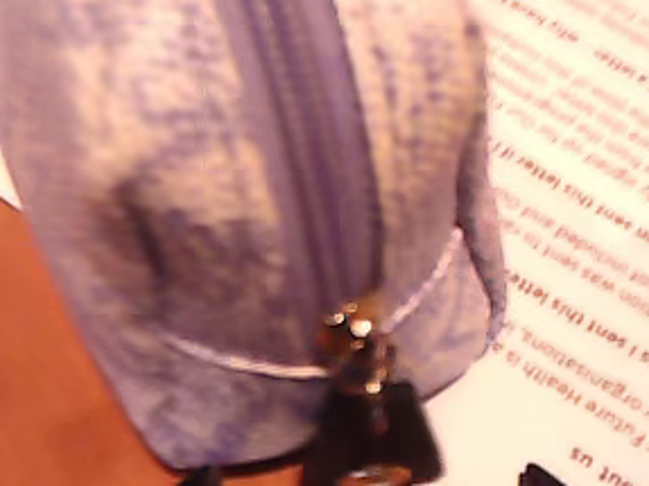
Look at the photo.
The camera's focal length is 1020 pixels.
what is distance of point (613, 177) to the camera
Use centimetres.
18.0 centimetres
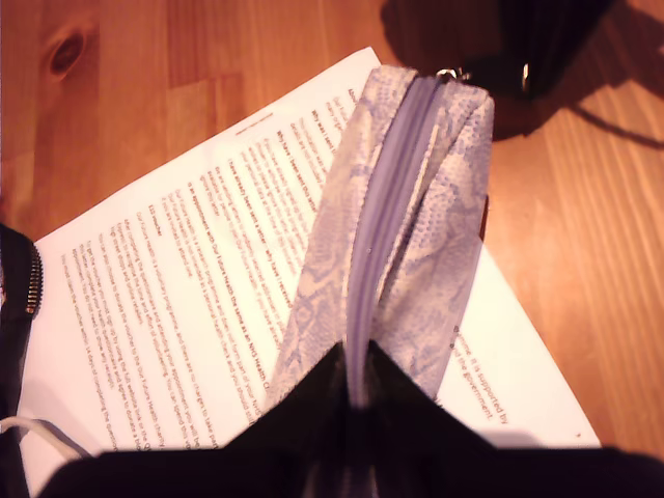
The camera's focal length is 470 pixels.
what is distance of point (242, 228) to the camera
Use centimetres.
23.1 centimetres
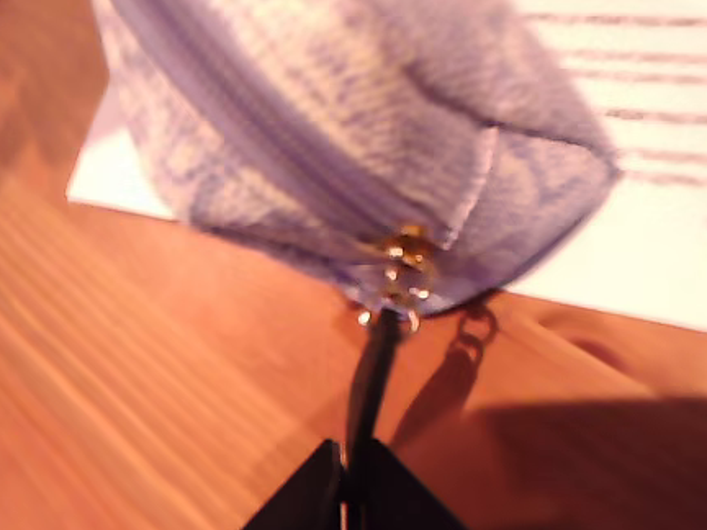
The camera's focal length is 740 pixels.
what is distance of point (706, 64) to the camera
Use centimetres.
14.6 centimetres
